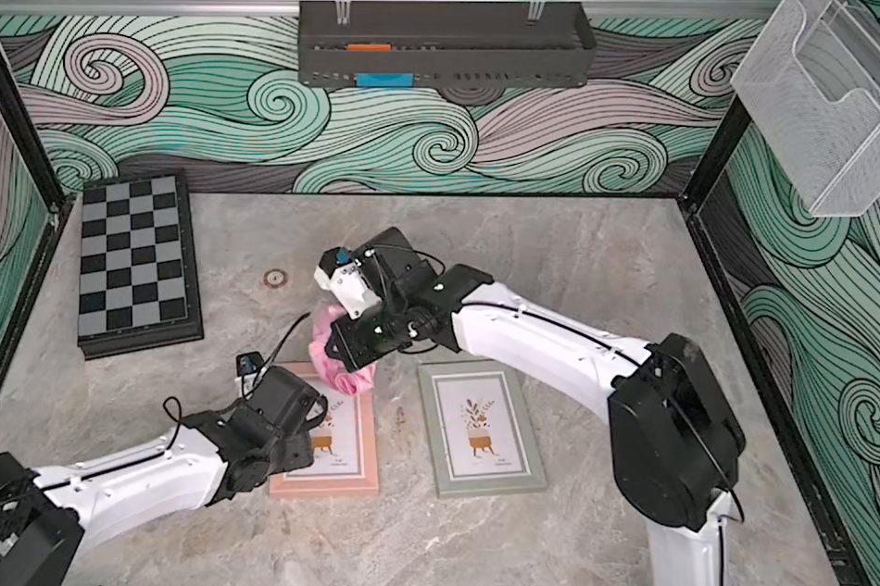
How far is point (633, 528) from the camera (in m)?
0.861
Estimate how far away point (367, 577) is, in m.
0.820
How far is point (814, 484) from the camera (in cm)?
94.1
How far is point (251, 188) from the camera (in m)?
1.248
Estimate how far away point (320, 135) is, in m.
1.183
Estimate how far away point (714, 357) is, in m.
1.027
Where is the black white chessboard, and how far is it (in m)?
(138, 280), 1.067 m
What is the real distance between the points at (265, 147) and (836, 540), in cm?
100.6
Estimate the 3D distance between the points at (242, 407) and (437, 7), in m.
0.623
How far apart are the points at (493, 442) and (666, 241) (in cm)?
52.8
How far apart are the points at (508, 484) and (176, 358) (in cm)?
50.8
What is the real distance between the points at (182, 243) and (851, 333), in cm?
97.9
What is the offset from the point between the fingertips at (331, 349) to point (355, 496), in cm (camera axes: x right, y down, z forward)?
3.2, 19.0, -2.0
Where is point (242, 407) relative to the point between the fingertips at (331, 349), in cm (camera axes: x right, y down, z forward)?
-8.9, 3.3, -19.8
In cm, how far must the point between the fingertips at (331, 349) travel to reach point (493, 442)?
25.7
